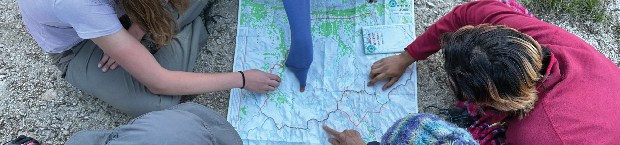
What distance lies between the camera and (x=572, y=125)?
812 millimetres

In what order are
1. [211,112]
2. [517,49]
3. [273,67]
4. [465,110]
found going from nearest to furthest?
[517,49], [211,112], [465,110], [273,67]

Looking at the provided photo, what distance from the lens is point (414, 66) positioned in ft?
4.62

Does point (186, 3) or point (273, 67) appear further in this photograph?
point (273, 67)

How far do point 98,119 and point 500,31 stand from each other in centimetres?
155

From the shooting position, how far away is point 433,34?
44.5 inches

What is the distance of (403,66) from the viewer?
133 cm

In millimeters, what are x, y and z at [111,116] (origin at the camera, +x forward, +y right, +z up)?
(1417, -864, -191)

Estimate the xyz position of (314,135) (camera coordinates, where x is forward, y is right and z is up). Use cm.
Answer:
(135, 2, -26)

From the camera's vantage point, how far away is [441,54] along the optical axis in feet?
4.79

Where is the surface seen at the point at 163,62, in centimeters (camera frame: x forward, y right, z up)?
(124, -56, 4)

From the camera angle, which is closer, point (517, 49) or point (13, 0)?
point (517, 49)

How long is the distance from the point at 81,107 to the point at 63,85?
14 centimetres

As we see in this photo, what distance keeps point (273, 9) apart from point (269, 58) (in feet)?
0.81

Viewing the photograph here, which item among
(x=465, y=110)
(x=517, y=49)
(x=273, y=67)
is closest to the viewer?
(x=517, y=49)

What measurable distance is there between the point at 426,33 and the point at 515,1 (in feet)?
1.70

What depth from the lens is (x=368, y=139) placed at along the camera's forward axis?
132cm

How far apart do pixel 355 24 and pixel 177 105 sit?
84 cm

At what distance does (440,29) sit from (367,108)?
45 centimetres

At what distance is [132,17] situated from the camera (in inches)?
38.9

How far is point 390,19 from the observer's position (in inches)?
58.6

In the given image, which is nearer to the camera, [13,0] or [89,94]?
[89,94]

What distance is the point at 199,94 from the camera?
1.44 m
